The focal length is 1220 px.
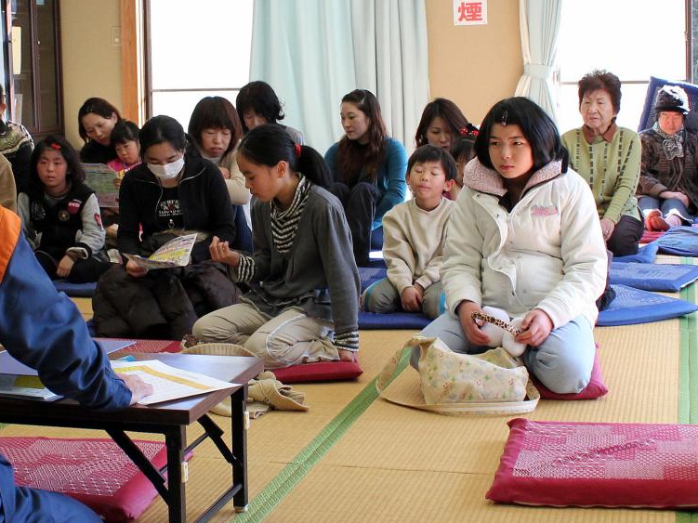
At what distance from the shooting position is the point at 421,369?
3607 mm

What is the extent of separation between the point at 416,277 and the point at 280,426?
1.58 metres

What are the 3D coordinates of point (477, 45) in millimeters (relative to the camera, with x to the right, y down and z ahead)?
(877, -1476, 8342)

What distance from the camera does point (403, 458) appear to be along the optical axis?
319 centimetres

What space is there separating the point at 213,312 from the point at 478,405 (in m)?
1.14

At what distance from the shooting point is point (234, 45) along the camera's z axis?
889cm

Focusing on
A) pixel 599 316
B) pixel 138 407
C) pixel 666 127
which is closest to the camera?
pixel 138 407

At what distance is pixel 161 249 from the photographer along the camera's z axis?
4.41 metres

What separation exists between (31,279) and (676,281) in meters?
3.70

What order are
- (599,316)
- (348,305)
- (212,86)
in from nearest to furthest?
(348,305), (599,316), (212,86)

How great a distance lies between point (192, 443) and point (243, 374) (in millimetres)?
461

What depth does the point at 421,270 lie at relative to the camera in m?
4.94

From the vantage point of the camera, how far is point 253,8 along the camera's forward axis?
8.55m

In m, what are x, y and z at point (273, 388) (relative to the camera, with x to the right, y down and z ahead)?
(-0.22, 0.37, 3.62)

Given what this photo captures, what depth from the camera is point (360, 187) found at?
18.5 ft

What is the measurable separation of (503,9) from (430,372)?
518cm

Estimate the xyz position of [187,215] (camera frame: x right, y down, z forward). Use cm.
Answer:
(-62, -18, 464)

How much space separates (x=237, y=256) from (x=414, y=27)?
4.23 m

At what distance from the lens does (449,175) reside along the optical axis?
503cm

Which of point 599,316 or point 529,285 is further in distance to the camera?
point 599,316

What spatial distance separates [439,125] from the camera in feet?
19.7

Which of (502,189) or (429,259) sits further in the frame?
(429,259)

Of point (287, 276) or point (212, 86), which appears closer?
point (287, 276)
